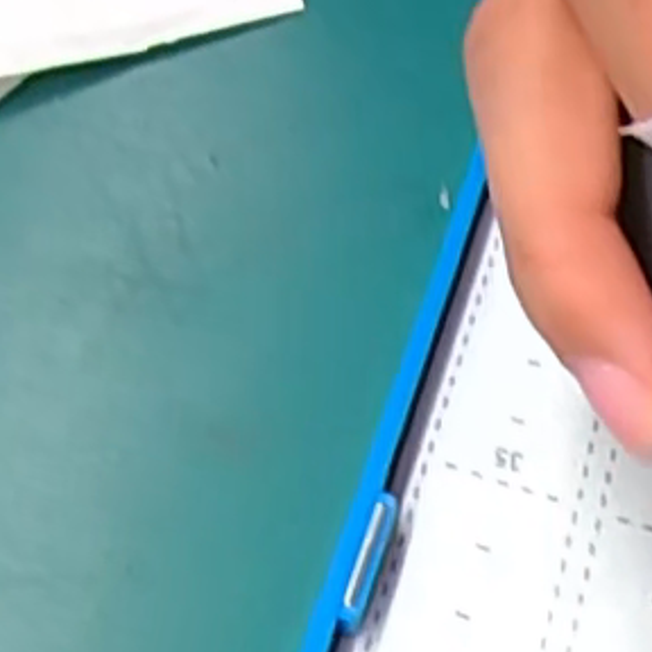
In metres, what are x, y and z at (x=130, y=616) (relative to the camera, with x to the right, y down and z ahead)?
(-0.026, 0.039, 0.176)

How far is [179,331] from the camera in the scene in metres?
0.198

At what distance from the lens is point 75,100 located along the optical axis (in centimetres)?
21.9

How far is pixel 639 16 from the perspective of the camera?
131 mm

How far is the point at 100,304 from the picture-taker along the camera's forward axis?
20.0 cm

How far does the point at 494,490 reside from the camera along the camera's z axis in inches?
7.15

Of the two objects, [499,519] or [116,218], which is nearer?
[499,519]

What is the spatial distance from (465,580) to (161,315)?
0.205 feet

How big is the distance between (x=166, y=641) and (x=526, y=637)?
4.8 centimetres

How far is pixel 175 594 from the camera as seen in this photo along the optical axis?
178mm

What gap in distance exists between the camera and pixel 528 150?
0.145m

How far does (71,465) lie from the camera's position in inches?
7.34

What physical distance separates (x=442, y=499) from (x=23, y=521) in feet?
0.193

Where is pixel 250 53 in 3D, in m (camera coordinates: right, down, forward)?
(-0.014, -0.049, 0.225)

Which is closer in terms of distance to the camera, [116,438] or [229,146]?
[116,438]

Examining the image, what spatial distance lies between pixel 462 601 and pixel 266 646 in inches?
1.07

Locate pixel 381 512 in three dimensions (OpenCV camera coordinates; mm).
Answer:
(8, 25, 173)

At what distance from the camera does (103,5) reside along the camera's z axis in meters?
0.231

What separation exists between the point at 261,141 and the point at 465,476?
0.071 m

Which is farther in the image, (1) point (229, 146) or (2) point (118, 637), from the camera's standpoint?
(1) point (229, 146)
